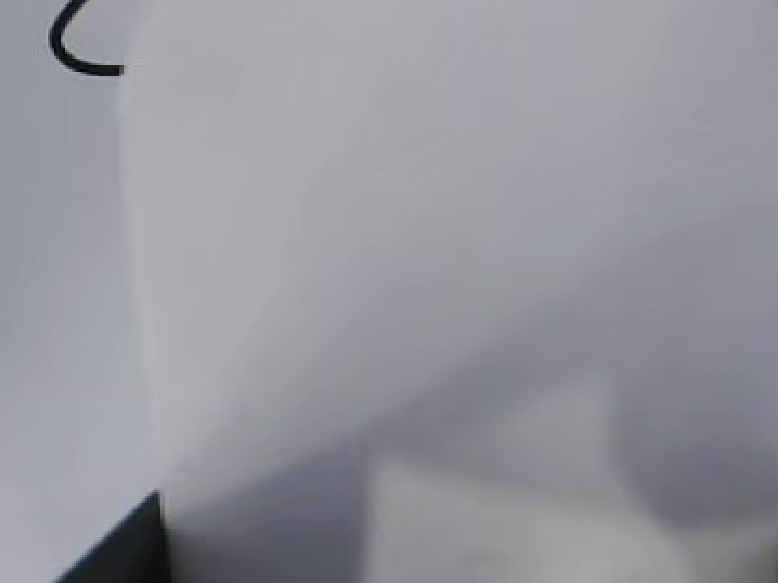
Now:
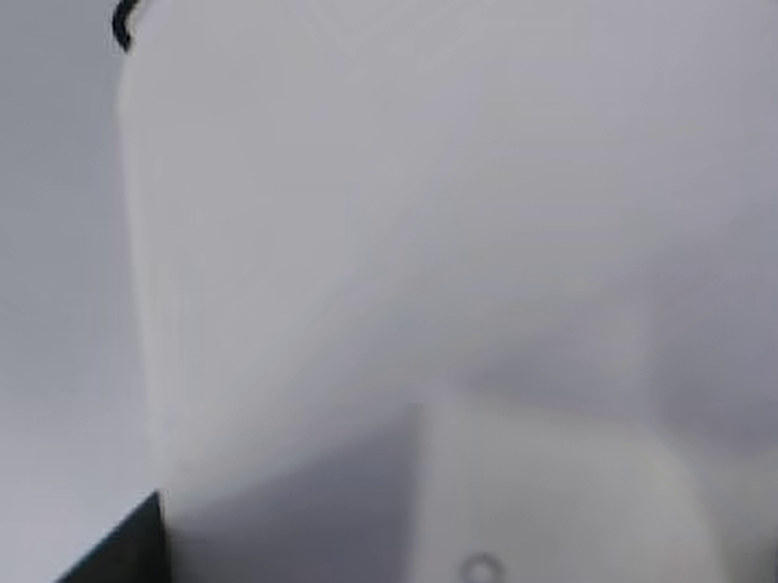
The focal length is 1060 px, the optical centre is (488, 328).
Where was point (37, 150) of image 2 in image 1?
out of view
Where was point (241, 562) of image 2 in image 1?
moved
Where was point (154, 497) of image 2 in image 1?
on the gripper
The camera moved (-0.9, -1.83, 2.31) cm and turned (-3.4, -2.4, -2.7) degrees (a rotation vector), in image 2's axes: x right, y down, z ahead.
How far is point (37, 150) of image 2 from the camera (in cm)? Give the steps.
Match in image 1: out of view, so can't triangulate
Estimated depth ≈ 18.4 cm
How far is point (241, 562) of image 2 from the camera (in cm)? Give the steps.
Match in image 1: it moved, so can't triangulate
Estimated depth ≈ 10.5 cm
